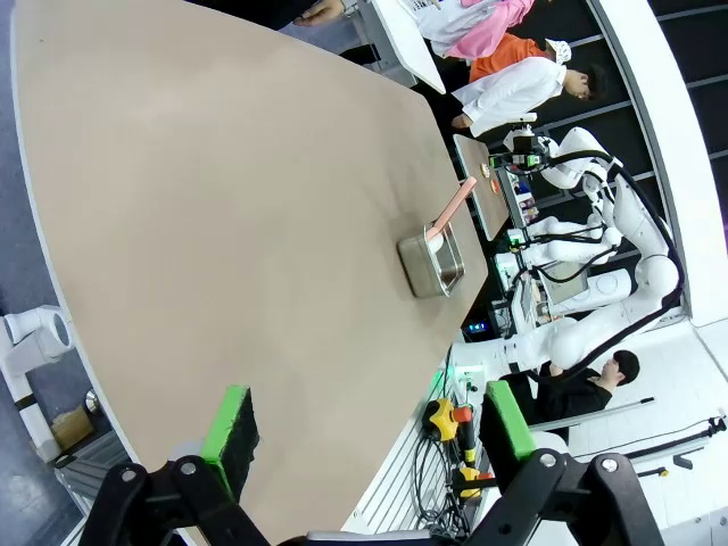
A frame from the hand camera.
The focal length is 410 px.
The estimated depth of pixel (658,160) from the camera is 11.7 ft.
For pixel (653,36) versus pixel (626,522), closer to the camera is pixel (626,522).
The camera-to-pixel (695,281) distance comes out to 11.2 ft.
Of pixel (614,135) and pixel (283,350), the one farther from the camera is pixel (614,135).
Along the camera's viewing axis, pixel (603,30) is 11.7 ft out.
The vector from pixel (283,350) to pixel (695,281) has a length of 15.5 ft.
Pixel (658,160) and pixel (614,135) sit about 2.0 ft from each other.
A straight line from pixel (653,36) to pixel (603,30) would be 2.1 ft long.
